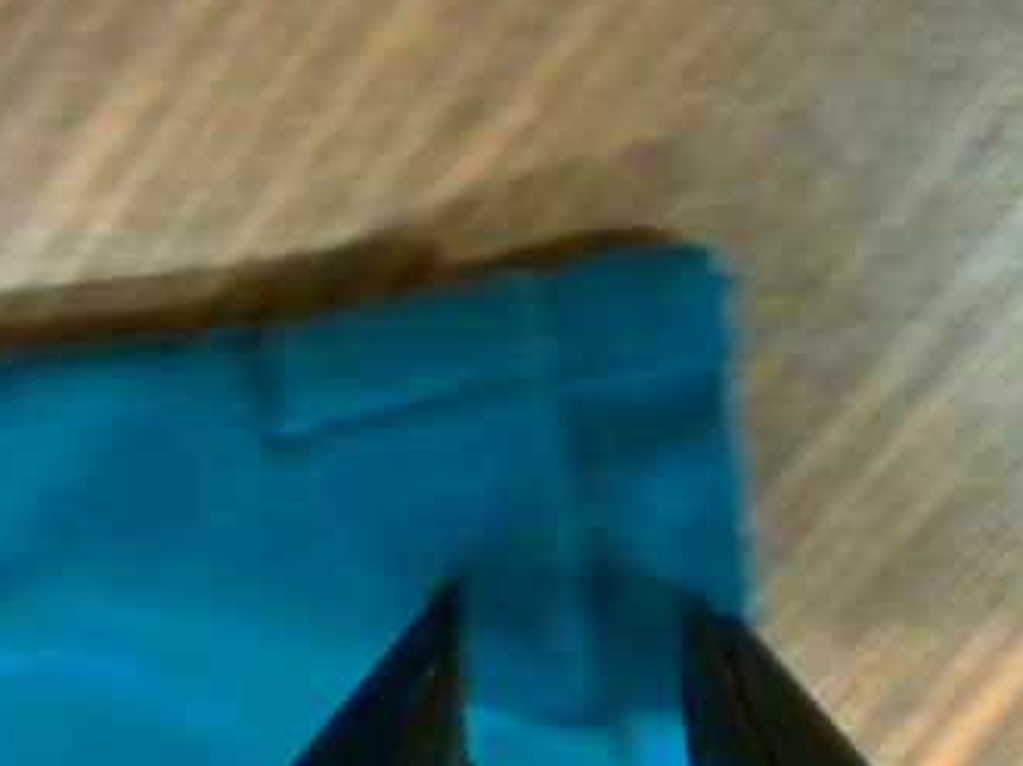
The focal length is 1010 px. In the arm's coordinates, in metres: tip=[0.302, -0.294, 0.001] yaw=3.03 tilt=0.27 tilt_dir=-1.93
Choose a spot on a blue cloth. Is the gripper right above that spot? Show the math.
Blue cloth: pixel (20, 590)
Going straight down, the gripper lands at: (590, 607)
Error right in the picture ≈ -0.058 m
Error up in the picture ≈ 0.004 m
Picture right, in the arm's axes = (cos(yaw), sin(yaw)) = (cos(3.03), sin(3.03)) = (-0.994, 0.111)
Picture up, in the arm's axes = (-sin(yaw), cos(yaw)) = (-0.111, -0.994)
Move = error right * picture right + error up * picture up = -0.058 * (-0.994, 0.111) + 0.004 * (-0.111, -0.994) = (0.057, -0.010) m
Target = tip + move = (0.302, -0.294) + (0.057, -0.010) = (0.359, -0.304) m
Distance to move = sqrt(0.057^2 + (-0.010)^2) = 0.058 m
Lined up (within 0.02 m)? 0.058 >= 0.02, so no
